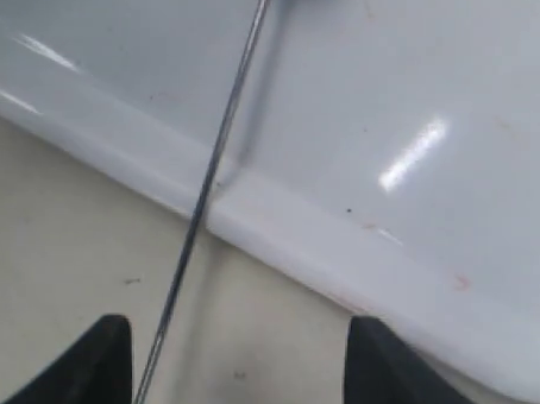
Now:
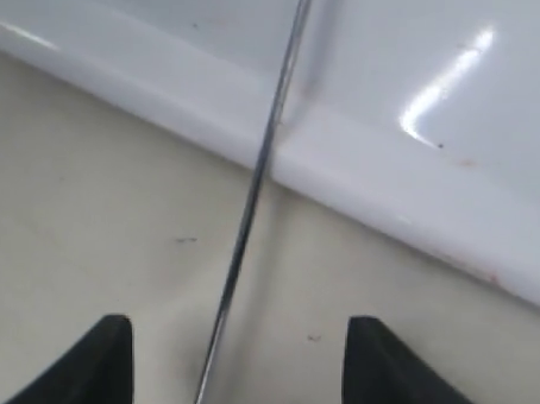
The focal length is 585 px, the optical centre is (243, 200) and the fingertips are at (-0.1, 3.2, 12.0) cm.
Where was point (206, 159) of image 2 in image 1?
[152, 212]
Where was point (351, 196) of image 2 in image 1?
[272, 249]
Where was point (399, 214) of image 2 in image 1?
[311, 266]
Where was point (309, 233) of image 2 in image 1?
[237, 281]
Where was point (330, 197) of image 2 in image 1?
[255, 248]
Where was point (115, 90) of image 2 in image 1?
[81, 148]
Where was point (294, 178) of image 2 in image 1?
[226, 230]
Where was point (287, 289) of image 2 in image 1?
[216, 328]
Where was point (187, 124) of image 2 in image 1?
[138, 179]
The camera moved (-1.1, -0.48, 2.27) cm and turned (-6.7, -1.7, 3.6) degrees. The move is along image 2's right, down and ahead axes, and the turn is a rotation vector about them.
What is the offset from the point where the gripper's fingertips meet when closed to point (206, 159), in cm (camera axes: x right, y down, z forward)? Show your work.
Match in image 1: (152, 212)
Lens distortion: small
With the camera's turn undone = (152, 212) rotated by (6.7, 1.7, -3.6) degrees = (168, 149)
Disparity in x = 168 - 206 = -38 px
Pixels from centre = 168 - 243 = -75 px
Depth = (focal length · move right - pixels from centre · move ahead) / disparity = (585 · (-1.1) - (-75) · 2.27) / (-38) = (-643.5 - (-170.25)) / (-38) = -473.25 / (-38) = 12.5 cm
Right of the camera = (x - centre x) · depth / focal length = (206 - 243) · 12.5 / 585 = -0.8 cm
Down from the camera = (y - centre y) · depth / focal length = (159 - 200) · 12.5 / 585 = -0.9 cm
Offset = (right, down, depth) - fingertips = (-0.8, -0.9, 12.5) - (-0.1, 3.2, 12.0) = (-0.7, -4.1, 0.5) cm
Is that point where the fingertips would close? no
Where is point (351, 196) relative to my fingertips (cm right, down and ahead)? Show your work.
Match in image 1: (272, 249)
Lens distortion: small
With the camera's turn undone = (272, 249) rotated by (6.7, 1.7, -3.6) degrees = (290, 178)
Disparity in x = 290 - 351 = -61 px
Pixels from centre = 290 - 243 = 47 px
Depth = (focal length · move right - pixels from centre · move ahead) / disparity = (585 · (-1.1) - 47 · 2.27) / (-61) = (-643.5 - 106.69) / (-61) = -750.19 / (-61) = 12.3 cm
Right of the camera = (x - centre x) · depth / focal length = (351 - 243) · 12.3 / 585 = 2.3 cm
Down from the camera = (y - centre y) · depth / focal length = (196 - 200) · 12.3 / 585 = -0.1 cm
Offset = (right, down, depth) - fingertips = (2.3, -0.1, 12.3) - (-0.1, 3.2, 12.0) = (2.4, -3.3, 0.3) cm
Is that point where the fingertips would close? no
